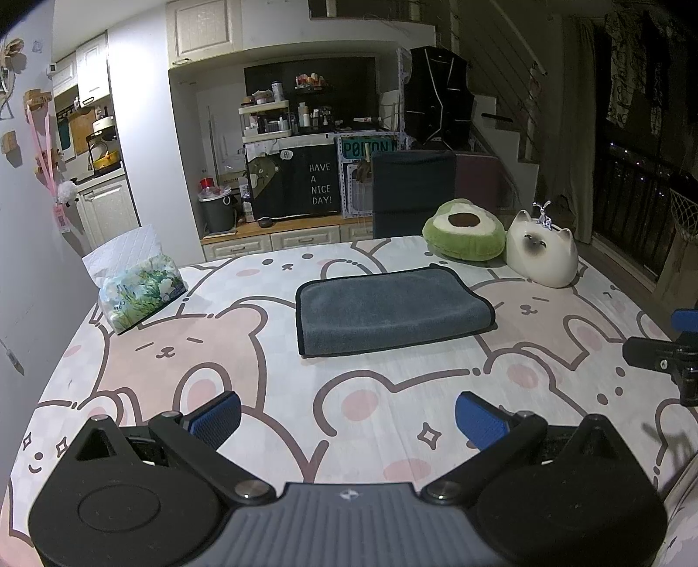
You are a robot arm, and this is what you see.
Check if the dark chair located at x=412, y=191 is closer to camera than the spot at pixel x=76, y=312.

No

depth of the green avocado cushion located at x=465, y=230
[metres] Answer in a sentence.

Looking through the camera, the green avocado cushion located at x=465, y=230 is about 0.599 m away.

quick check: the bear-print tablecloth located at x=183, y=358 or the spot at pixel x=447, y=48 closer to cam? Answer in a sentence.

Out of the bear-print tablecloth located at x=183, y=358 and the spot at pixel x=447, y=48, closest to the camera is the bear-print tablecloth located at x=183, y=358.

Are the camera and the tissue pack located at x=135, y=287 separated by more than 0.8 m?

No

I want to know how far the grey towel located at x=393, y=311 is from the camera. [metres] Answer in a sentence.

Seen from the camera, the grey towel located at x=393, y=311 lies at a depth of 0.506 m.

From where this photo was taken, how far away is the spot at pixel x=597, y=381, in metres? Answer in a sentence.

Along the camera's viewing axis, the spot at pixel x=597, y=381 is 0.372 m out.

